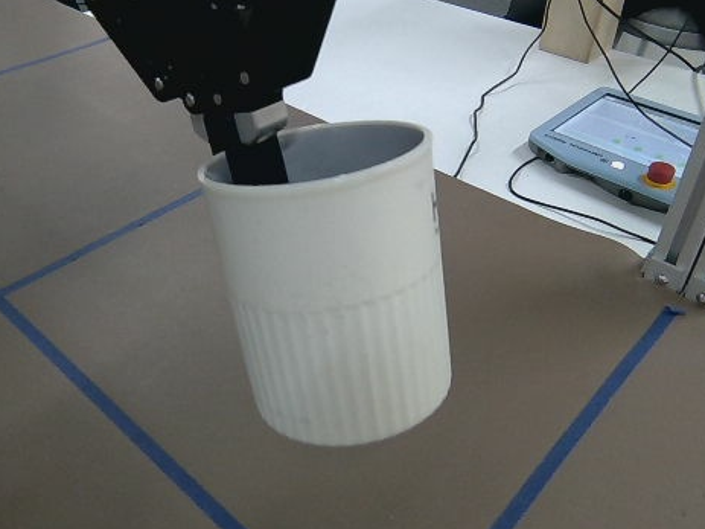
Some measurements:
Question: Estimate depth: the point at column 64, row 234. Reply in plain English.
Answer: Close to 61.4 cm.

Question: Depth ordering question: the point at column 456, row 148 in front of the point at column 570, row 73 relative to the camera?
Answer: Yep

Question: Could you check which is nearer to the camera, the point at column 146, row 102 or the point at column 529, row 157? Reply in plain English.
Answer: It's the point at column 146, row 102.

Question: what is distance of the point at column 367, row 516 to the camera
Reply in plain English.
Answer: 41.6 cm or so.

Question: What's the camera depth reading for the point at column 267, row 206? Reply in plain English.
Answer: The point at column 267, row 206 sits about 23.8 cm away.

